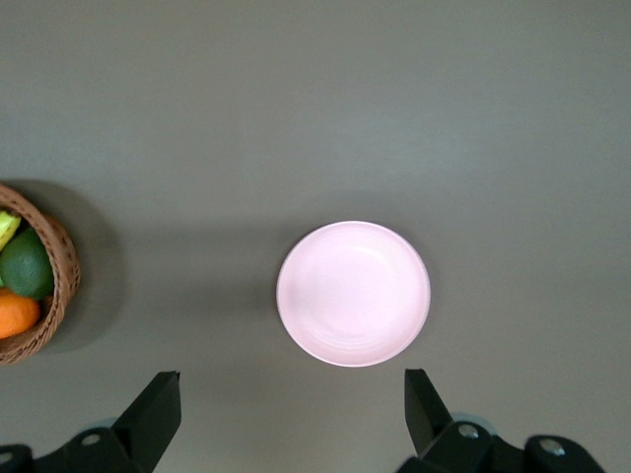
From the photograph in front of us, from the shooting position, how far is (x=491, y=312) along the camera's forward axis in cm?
51.5

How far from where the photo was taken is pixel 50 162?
51.3 cm

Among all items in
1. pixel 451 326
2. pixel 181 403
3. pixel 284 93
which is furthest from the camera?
pixel 181 403

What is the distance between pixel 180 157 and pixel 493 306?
0.465m

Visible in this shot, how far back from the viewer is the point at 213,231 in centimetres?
51.7

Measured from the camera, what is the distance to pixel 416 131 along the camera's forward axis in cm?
48.7

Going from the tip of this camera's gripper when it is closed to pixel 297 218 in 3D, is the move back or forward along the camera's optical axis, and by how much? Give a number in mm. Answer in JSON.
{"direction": "forward", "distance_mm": 345}

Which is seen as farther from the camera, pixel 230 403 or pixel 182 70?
pixel 230 403

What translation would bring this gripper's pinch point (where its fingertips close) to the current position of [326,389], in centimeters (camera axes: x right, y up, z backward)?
(2.3, -15.6, -37.7)

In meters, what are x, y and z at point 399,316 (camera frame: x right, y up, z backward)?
(0.109, -0.105, -0.511)

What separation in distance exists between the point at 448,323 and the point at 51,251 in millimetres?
515

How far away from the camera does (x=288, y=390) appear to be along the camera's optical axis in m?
0.544

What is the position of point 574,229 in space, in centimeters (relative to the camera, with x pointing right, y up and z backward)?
(33.6, 1.2, -49.5)

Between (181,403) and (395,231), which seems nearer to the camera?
(395,231)

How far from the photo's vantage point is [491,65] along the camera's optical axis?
472 mm

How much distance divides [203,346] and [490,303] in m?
0.402

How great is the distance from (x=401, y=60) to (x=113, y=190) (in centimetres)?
41.6

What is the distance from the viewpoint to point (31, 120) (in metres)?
0.507

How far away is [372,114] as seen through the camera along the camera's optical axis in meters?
0.487

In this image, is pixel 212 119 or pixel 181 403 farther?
pixel 181 403

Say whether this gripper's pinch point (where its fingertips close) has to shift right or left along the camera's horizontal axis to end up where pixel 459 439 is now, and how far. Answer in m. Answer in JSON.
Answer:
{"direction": "right", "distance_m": 0.048}

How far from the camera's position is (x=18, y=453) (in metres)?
0.096

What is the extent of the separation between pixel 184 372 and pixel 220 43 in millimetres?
452

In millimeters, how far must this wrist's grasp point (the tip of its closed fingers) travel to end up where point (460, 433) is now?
79

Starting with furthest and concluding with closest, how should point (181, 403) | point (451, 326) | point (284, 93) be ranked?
point (181, 403) → point (451, 326) → point (284, 93)

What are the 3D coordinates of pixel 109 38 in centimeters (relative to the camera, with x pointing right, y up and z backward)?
(-26.9, 25.8, -48.9)

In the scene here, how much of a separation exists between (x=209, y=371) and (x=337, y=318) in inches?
7.97
